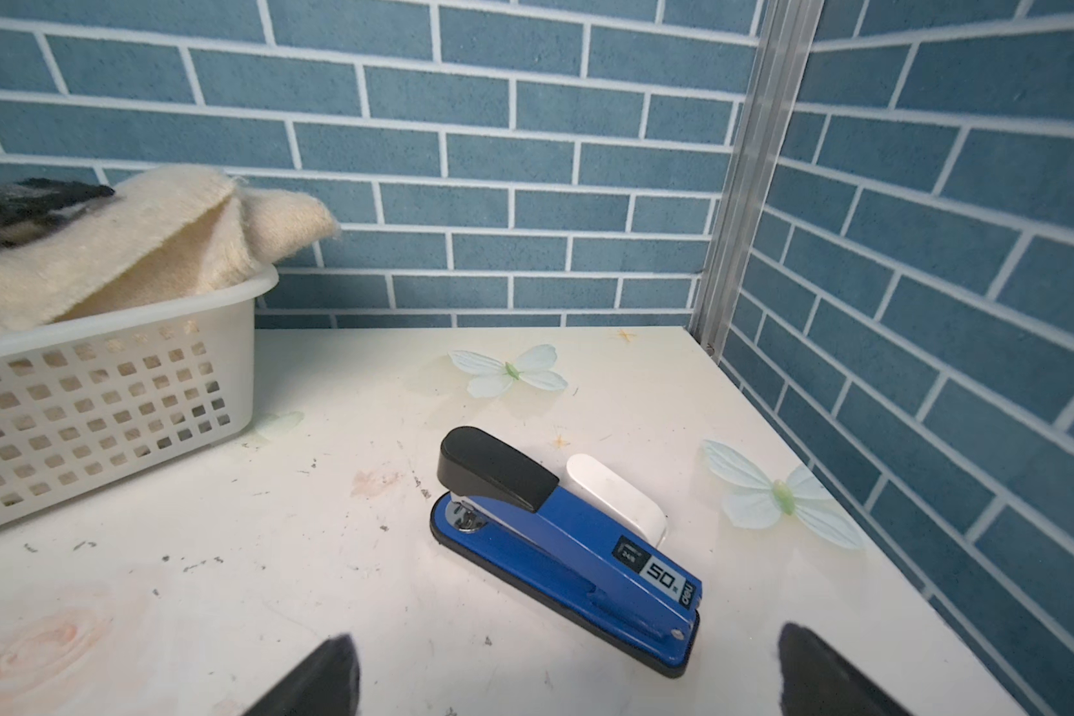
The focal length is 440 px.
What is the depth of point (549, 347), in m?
0.44
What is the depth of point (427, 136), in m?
0.39
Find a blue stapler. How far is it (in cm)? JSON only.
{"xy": [567, 543], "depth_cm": 20.0}
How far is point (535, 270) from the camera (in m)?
0.47
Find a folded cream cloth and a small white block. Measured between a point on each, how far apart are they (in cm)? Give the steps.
Folded cream cloth: pixel (131, 228), depth ≈ 23.8 cm
Small white block: pixel (614, 497), depth ≈ 23.3 cm
Offset across the image ≈ 29.7 cm
Depth offset = 23.8 - 23.3 = 0.5 cm
Straight-line distance = √(offset across the image² + depth offset²) = √(29.7² + 0.5²) = 29.7 cm
